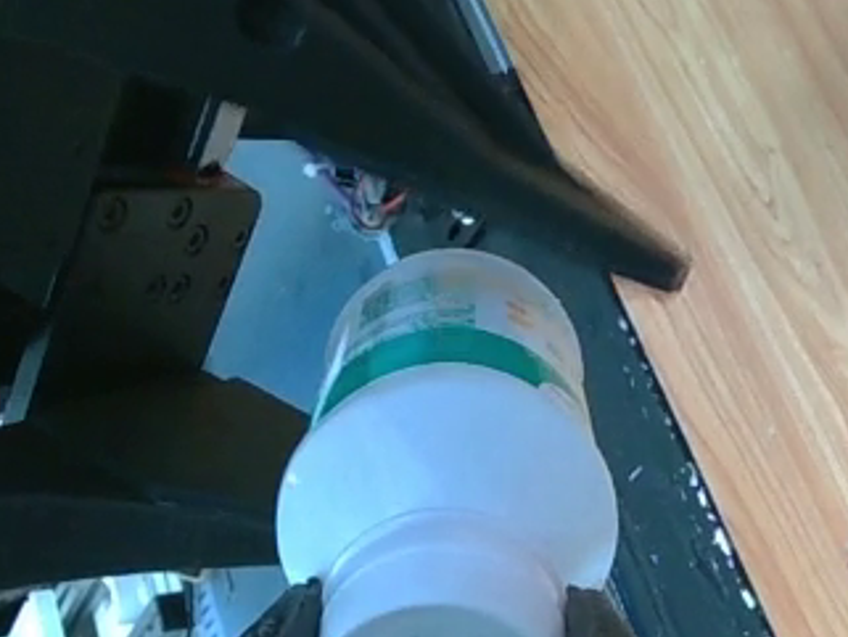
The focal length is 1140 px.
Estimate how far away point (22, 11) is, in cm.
12.7
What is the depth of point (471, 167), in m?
0.164
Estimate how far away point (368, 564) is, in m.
0.127
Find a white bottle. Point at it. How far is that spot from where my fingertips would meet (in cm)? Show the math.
Where the fingertips would meet: at (450, 605), depth ≈ 14.9 cm
White bottle: at (447, 490), depth ≈ 13.7 cm
Ahead = object depth − fingertip depth = 13.7 − 14.9 = -1.2 cm
Right of the fingertips ≈ 0.0 cm
Down from the fingertips ≈ -1.5 cm
Total distance = √(ahead² + right² + down²) = √((-1.2)² + 0.0² + (-1.5)²) = 1.9 cm
